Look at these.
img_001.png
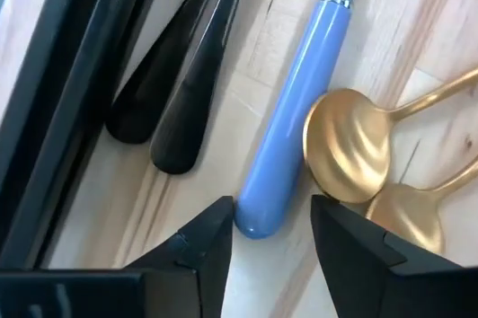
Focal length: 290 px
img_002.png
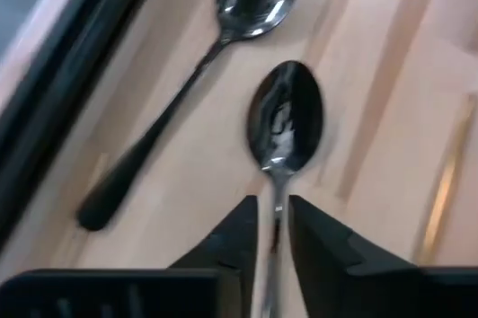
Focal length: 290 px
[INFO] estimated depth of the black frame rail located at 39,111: 5.0 in
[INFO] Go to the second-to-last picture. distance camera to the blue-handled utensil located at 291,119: 3.8 in
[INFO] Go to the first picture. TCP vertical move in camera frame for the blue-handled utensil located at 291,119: up
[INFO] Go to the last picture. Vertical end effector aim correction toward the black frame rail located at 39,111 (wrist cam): up
